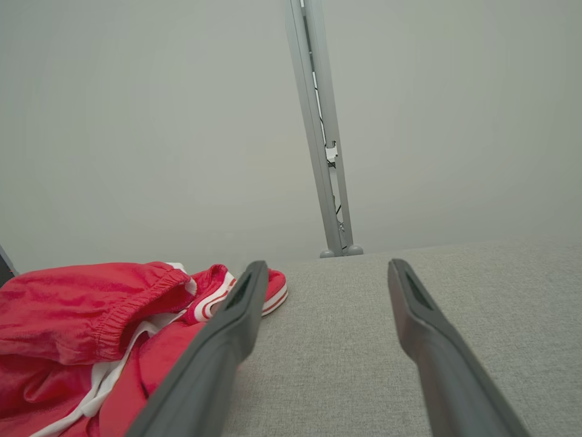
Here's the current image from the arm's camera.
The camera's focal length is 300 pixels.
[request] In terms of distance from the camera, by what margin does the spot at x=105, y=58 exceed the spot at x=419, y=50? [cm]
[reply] 10.9 cm.
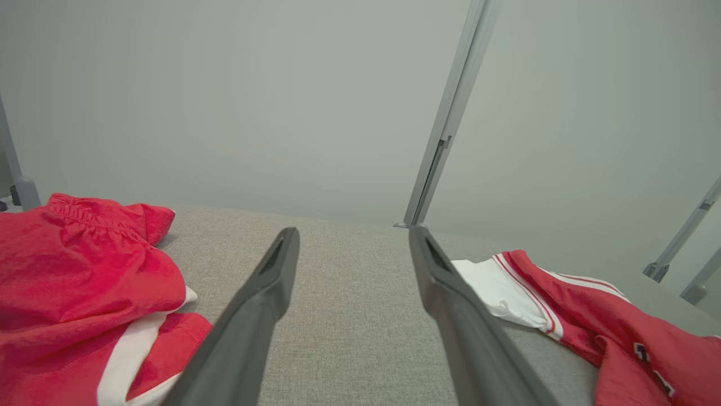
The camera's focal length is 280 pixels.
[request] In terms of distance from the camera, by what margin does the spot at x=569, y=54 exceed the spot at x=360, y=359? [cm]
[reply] 43.2 cm.
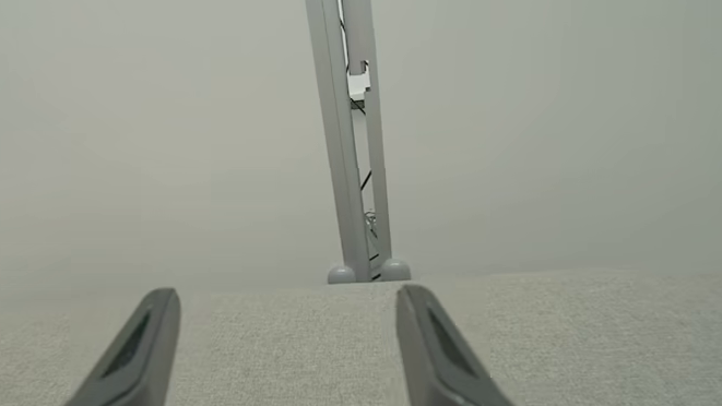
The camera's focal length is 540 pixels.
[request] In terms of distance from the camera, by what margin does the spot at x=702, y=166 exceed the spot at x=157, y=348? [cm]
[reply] 57.6 cm.
